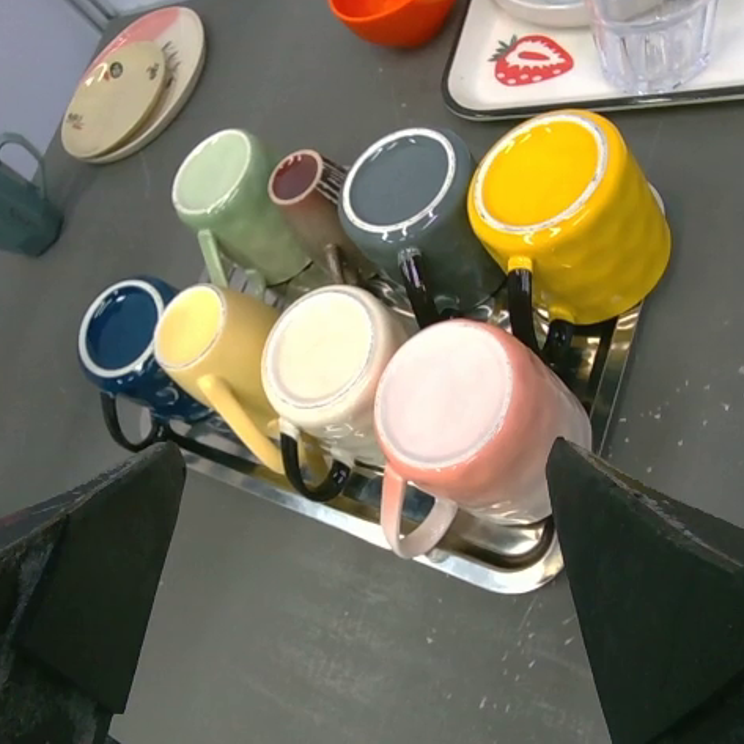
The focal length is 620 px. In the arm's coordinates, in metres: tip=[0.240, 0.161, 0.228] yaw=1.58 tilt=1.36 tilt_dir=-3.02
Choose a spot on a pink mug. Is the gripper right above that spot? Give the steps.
Pink mug: at (472, 412)
Going straight down, the gripper lands at: (558, 572)
Gap right in the picture: about -0.008 m
Gap up in the picture: about 0.055 m
Picture right, in the arm's axes = (cos(yaw), sin(yaw)) = (cos(1.58), sin(1.58)) = (-0.009, 1.000)
Picture up, in the arm's axes = (-sin(yaw), cos(yaw)) = (-1.000, -0.009)
Move = gap right * picture right + gap up * picture up = -0.008 * (-0.009, 1.000) + 0.055 * (-1.000, -0.009) = (-0.055, -0.008) m
Target = tip + move = (0.240, 0.161) + (-0.055, -0.008) = (0.185, 0.153) m
Length of the move = sqrt((-0.055)^2 + (-0.008)^2) = 0.056 m
Lined up (within 0.02 m)? 0.056 >= 0.02, so no
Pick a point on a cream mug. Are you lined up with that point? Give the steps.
Cream mug: at (329, 346)
Going straight down, the gripper lands at: (558, 572)
Gap right in the picture: about -0.089 m
Gap up in the picture: about 0.113 m
Picture right, in the arm's axes = (cos(yaw), sin(yaw)) = (cos(1.58), sin(1.58)) = (-0.009, 1.000)
Picture up, in the arm's axes = (-sin(yaw), cos(yaw)) = (-1.000, -0.009)
Move = gap right * picture right + gap up * picture up = -0.089 * (-0.009, 1.000) + 0.113 * (-1.000, -0.009) = (-0.112, -0.090) m
Target = tip + move = (0.240, 0.161) + (-0.112, -0.090) = (0.128, 0.071) m
Length of the move = sqrt((-0.112)^2 + (-0.090)^2) = 0.144 m
Lined up (within 0.02 m)? 0.144 >= 0.02, so no
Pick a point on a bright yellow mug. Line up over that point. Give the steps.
Bright yellow mug: at (563, 208)
Going straight down, the gripper lands at: (558, 572)
Gap right in the picture: about 0.044 m
Gap up in the picture: about 0.149 m
Picture right, in the arm's axes = (cos(yaw), sin(yaw)) = (cos(1.58), sin(1.58)) = (-0.009, 1.000)
Picture up, in the arm's axes = (-sin(yaw), cos(yaw)) = (-1.000, -0.009)
Move = gap right * picture right + gap up * picture up = 0.044 * (-0.009, 1.000) + 0.149 * (-1.000, -0.009) = (-0.149, 0.043) m
Target = tip + move = (0.240, 0.161) + (-0.149, 0.043) = (0.091, 0.204) m
Length of the move = sqrt((-0.149)^2 + 0.043^2) = 0.155 m
Lined up before moving (within 0.02 m)? 0.155 >= 0.02, so no
